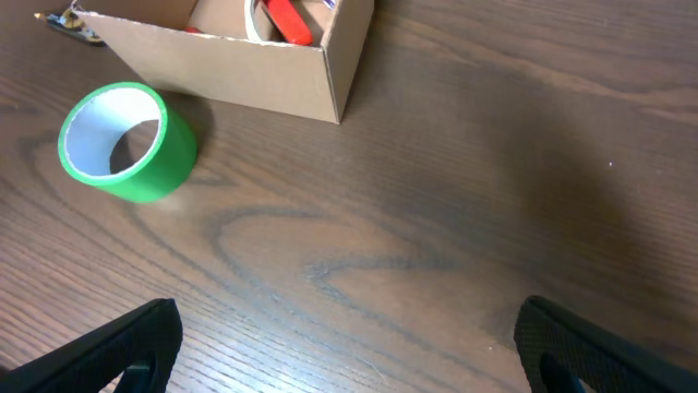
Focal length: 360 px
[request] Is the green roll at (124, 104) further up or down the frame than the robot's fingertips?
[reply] up
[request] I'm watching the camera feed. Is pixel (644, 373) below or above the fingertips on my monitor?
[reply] below
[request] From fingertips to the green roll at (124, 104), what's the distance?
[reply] 30.3 cm
